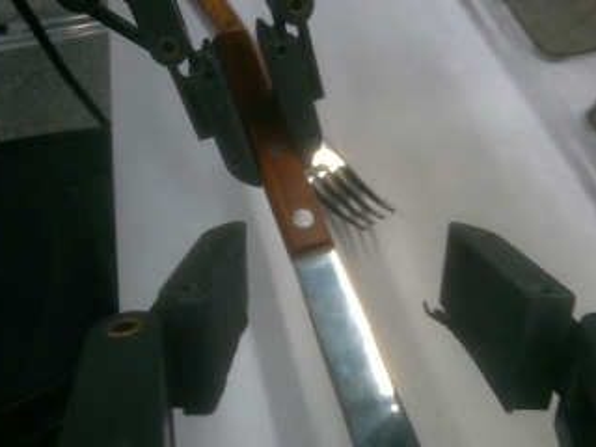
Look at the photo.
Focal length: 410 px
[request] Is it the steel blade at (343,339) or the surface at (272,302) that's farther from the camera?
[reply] The surface at (272,302).
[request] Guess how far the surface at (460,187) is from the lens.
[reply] 19.0 cm.
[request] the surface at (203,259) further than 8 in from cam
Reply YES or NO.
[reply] NO.
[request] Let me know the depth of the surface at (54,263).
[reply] 21.5 cm.
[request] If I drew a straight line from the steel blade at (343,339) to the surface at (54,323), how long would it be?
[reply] 15.2 cm.
